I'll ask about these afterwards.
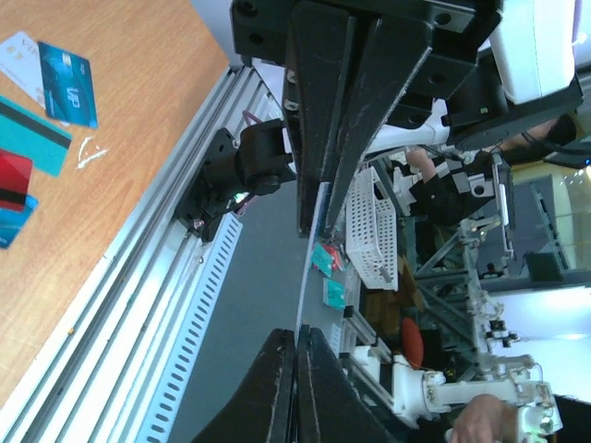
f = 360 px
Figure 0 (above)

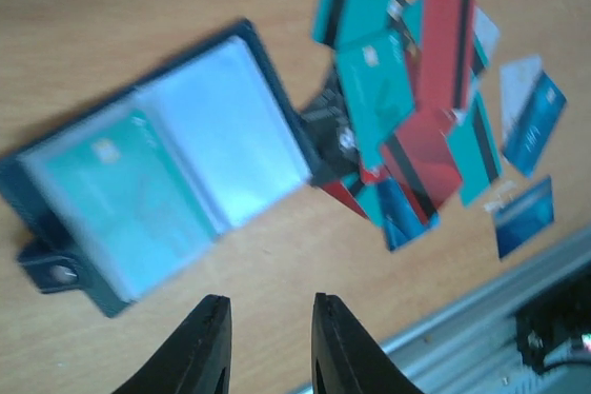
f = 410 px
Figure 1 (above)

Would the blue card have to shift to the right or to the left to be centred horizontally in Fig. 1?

left

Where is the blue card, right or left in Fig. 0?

left

